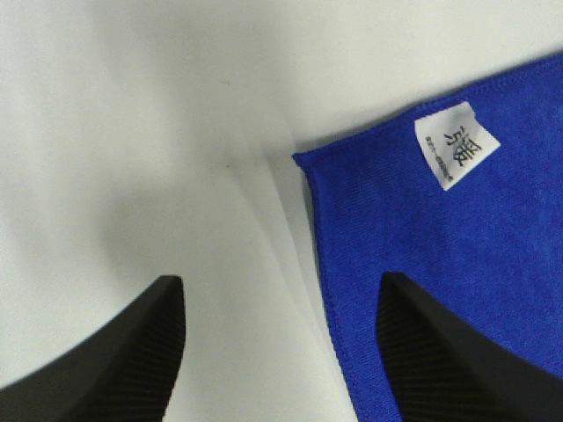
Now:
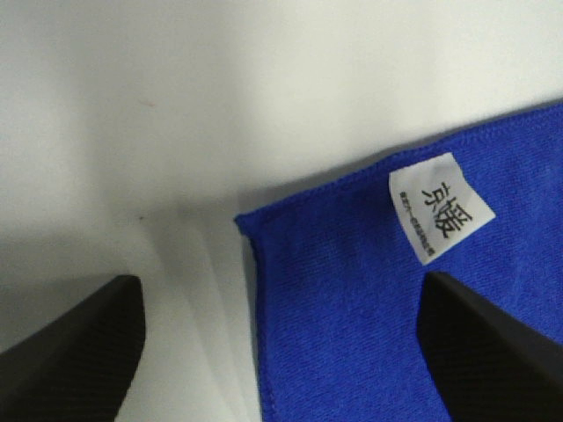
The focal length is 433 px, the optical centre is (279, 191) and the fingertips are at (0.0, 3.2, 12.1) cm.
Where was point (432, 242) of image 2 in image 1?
[451, 171]
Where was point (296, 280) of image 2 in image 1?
[345, 211]
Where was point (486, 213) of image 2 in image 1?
[492, 143]
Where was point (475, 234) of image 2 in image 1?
[487, 162]
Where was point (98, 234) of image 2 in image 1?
[197, 180]
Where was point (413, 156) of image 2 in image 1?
[433, 106]
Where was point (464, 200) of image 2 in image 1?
[475, 135]
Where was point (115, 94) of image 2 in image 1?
[202, 79]
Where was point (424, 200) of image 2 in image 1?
[446, 142]
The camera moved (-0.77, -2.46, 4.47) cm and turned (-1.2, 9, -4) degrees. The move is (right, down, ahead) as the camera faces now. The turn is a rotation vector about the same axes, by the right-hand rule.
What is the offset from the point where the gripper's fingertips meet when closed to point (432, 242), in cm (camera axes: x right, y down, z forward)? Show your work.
Match in image 1: (451, 171)
Lens distortion: small
Without the rotation = (451, 171) rotated by (1.2, -9, 4) degrees = (378, 172)
Parallax in y = 172 - 242 = -70 px
Pixels from centre = 172 - 191 = -19 px
Depth = (focal length * move down - pixels from centre * move ahead) / parallax = (433 * (-2.46) - (-19) * 4.47) / (-70) = (-1065.18 - (-84.93)) / (-70) = -980.25 / (-70) = 14.0 cm
Right of the camera = (x - centre x) * depth / focal length = (432 - 279) * 14.0 / 433 = 4.9 cm
Down from the camera = (y - centre y) * depth / focal length = (242 - 191) * 14.0 / 433 = 1.6 cm
Offset = (right, down, depth) - fingertips = (4.9, 1.6, 14.0) - (0.0, 3.2, 12.1) = (4.9, -1.6, 1.9) cm
Between the fingers? no
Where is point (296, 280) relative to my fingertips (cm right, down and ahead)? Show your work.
Match in image 1: (345, 211)
Lens distortion: small
Without the rotation = (345, 211) rotated by (1.2, -9, 4) degrees = (275, 204)
Parallax in y = 204 - 280 = -76 px
Pixels from centre = 204 - 191 = 13 px
Depth = (focal length * move down - pixels from centre * move ahead) / parallax = (433 * (-2.46) - 13 * 4.47) / (-76) = (-1065.18 - 58.11) / (-76) = -1123.29 / (-76) = 14.8 cm
Right of the camera = (x - centre x) * depth / focal length = (296 - 279) * 14.8 / 433 = 0.6 cm
Down from the camera = (y - centre y) * depth / focal length = (280 - 191) * 14.8 / 433 = 3.0 cm
Offset = (right, down, depth) - fingertips = (0.6, 3.0, 14.8) - (0.0, 3.2, 12.1) = (0.6, -0.2, 2.7) cm
Between the fingers? no
